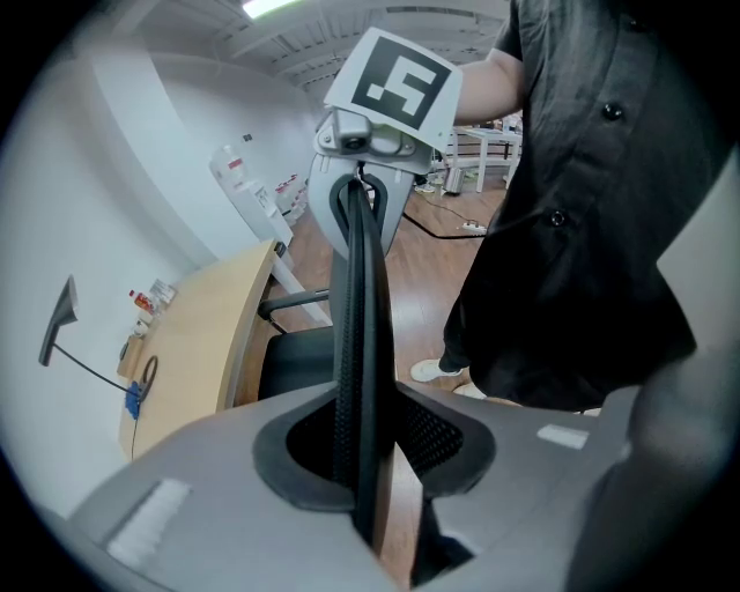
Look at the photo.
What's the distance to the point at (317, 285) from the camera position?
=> ~1.506 m.
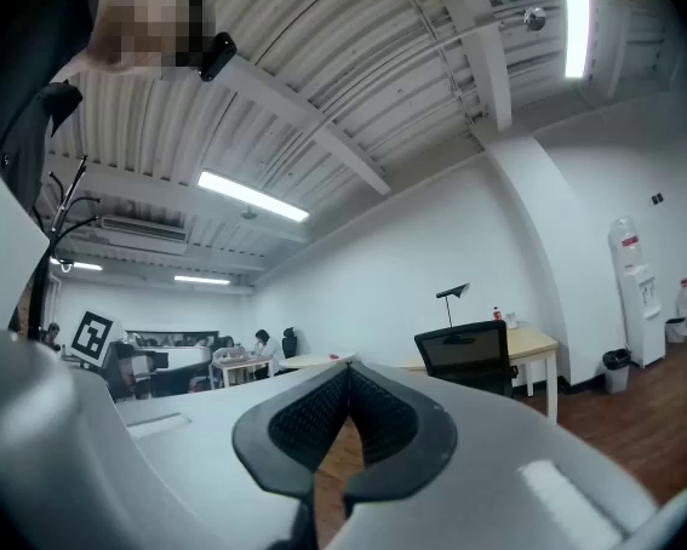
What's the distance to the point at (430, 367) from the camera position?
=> ~0.978 m.
